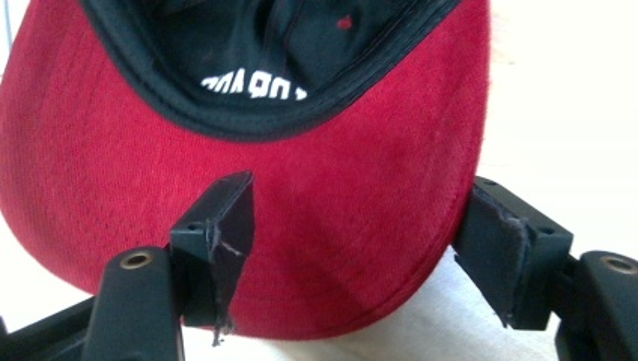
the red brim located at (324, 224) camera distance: 0.117m
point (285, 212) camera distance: 0.112m
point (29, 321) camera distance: 0.127m
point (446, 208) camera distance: 0.084m
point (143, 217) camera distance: 0.123m
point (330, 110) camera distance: 0.127m
